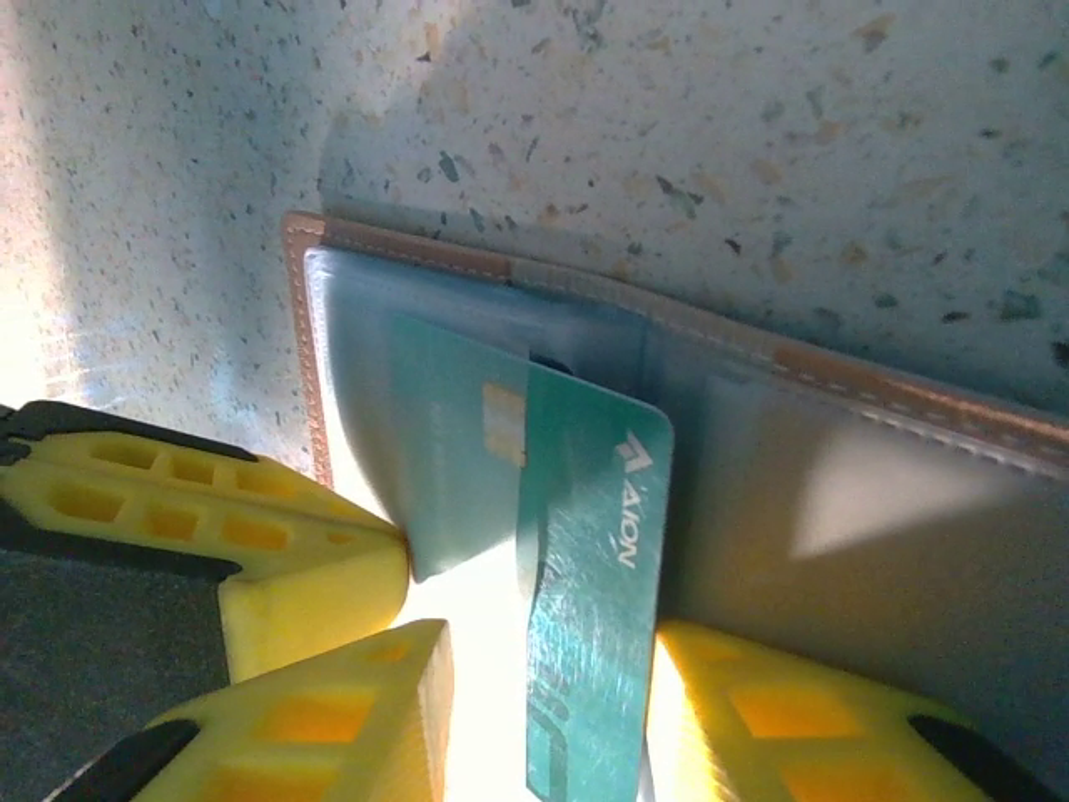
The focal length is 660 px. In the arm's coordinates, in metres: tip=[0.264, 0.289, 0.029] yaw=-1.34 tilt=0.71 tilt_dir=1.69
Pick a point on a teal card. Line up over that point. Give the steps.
Teal card: pixel (593, 500)
Going straight down, the gripper lands at: (566, 633)
Gap right in the picture ≈ 0.004 m
Gap up in the picture ≈ 0.024 m
Picture right, in the arm's axes = (cos(yaw), sin(yaw)) = (cos(-1.34), sin(-1.34)) = (0.229, -0.973)
Picture up, in the arm's axes = (-sin(yaw), cos(yaw)) = (0.973, 0.229)
Move = gap right · picture right + gap up · picture up = 0.004 · (0.229, -0.973) + 0.024 · (0.973, 0.229) = (0.024, 0.002) m
Target = tip + move = (0.264, 0.289) + (0.024, 0.002) = (0.288, 0.291) m
Distance to move = √(0.024² + 0.002²) = 0.024 m
Lined up before the move (within 0.02 m)? 0.024 ≥ 0.02, so no
